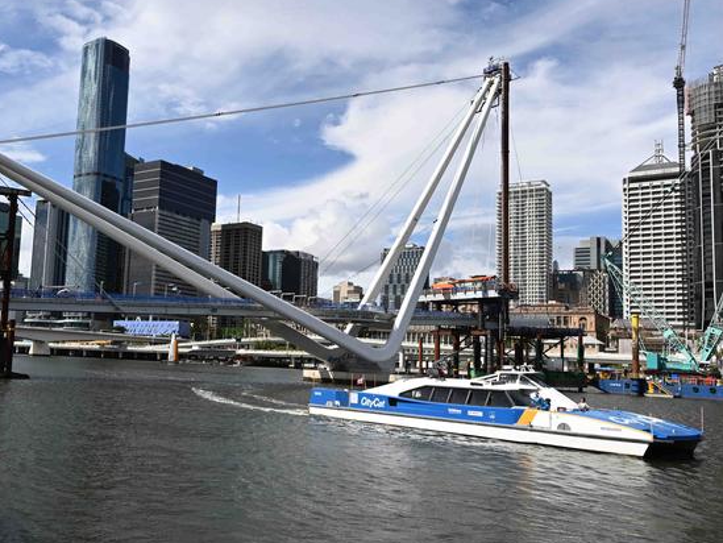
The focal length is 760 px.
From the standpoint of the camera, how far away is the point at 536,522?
55.1 feet

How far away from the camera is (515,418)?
31160 millimetres

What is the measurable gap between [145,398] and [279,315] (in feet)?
78.3

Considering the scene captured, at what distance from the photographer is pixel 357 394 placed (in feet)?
125

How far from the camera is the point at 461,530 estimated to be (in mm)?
15646

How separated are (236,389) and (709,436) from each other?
3691 cm

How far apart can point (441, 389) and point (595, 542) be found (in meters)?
19.4

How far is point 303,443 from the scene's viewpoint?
27.9 m

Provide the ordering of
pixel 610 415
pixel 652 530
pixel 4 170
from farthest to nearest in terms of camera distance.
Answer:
1. pixel 4 170
2. pixel 610 415
3. pixel 652 530

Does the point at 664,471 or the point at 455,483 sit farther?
the point at 664,471

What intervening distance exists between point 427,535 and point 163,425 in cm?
1971

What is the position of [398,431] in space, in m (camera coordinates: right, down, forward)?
(1.46, 7.05, 34.00)

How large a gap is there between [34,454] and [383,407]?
1822 cm

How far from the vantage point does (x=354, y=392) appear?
38968 millimetres

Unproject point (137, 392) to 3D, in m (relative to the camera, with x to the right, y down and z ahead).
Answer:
(-16.13, 8.69, 53.05)

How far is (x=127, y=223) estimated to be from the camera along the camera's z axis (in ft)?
198

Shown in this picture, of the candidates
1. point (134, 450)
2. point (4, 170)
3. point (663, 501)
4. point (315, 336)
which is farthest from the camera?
point (315, 336)

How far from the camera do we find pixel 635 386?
84.2 meters

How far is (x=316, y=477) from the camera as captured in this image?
2073cm

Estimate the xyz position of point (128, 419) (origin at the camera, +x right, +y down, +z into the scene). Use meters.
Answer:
(-10.64, 6.76, 33.59)

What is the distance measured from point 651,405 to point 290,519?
57.0 meters

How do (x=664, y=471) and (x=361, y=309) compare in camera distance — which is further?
(x=361, y=309)

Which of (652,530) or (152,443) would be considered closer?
(652,530)
